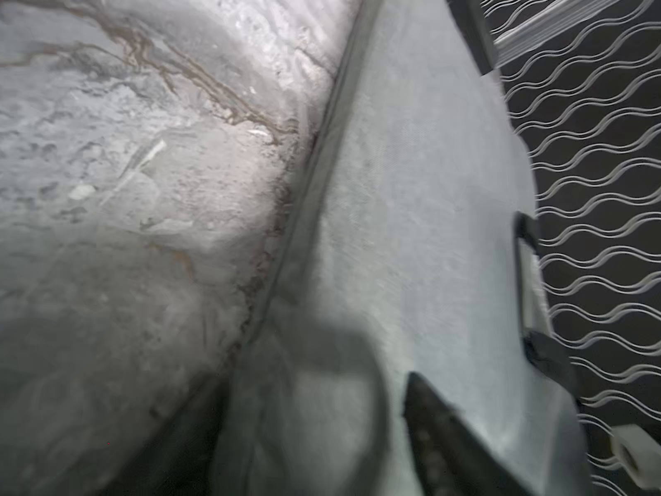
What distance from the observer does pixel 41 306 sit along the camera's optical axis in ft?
0.22

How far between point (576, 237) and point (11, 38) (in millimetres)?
700

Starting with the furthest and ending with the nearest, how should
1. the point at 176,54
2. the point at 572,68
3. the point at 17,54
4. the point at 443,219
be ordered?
the point at 572,68 > the point at 443,219 > the point at 176,54 > the point at 17,54

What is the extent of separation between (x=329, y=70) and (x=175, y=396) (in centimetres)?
16.7

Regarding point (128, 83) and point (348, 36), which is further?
point (348, 36)

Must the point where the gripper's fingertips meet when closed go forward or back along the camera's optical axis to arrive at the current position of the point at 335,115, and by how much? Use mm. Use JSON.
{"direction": "forward", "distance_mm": 47}

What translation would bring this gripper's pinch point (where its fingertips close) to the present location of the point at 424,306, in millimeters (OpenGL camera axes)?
(48, 23, -35)

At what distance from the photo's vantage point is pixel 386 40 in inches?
6.83

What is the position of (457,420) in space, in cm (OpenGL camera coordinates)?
(3.3, -4.2, -7.6)

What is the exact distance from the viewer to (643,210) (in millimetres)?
466

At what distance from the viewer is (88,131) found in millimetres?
80

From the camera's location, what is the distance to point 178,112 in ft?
0.33

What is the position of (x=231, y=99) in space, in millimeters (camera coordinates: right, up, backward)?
(-43, 60, -117)

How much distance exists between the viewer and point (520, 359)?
221mm

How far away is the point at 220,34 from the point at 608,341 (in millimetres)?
658

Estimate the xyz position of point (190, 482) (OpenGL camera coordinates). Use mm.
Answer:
(-39, -61, -77)

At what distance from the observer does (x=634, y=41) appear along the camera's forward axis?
491mm

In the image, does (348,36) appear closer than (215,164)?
No

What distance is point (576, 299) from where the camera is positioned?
0.52 meters

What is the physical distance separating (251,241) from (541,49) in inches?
30.43

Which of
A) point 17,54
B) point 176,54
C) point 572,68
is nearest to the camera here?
point 17,54

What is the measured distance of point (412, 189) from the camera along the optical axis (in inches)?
5.85

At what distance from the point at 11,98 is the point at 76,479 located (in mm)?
96

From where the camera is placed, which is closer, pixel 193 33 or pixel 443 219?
pixel 193 33

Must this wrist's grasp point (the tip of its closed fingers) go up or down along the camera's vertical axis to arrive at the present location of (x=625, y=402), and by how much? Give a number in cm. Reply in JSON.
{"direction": "down", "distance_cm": 17.3}

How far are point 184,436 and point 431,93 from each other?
0.22 m

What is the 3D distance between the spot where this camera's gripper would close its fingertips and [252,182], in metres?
0.08
